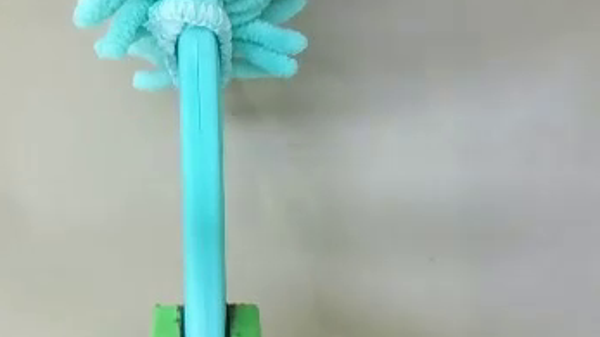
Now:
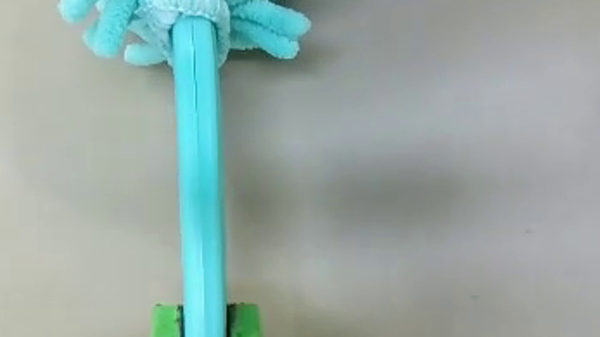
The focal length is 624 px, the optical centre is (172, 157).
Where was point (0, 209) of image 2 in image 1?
[88, 182]
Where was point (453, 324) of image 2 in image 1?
[420, 282]
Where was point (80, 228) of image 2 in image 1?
[149, 198]
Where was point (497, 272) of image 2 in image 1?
[454, 246]
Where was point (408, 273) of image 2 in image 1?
[388, 242]
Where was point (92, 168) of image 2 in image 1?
[162, 153]
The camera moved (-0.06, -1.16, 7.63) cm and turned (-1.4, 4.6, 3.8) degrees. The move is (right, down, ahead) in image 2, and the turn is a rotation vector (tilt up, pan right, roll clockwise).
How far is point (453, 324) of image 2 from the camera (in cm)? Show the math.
Same point in image 1: (420, 282)
Lens distortion: too large to triangulate
Estimated depth ≈ 17.7 cm
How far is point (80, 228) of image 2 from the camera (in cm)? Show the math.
Same point in image 1: (149, 198)
Lens distortion: small
Without the rotation = (149, 198) rotated by (1.4, -4.6, -3.8) degrees = (101, 186)
Shift in y = 186 − 228 = -42 px
Pixels from centre = 186 − 157 = 29 px
Depth = (focal length × move down − pixels from centre × move ahead) / shift = (624 × (-1.16) − 29 × 7.63) / (-42) = (-723.84 − 221.27) / (-42) = -945.11 / (-42) = 22.5 cm
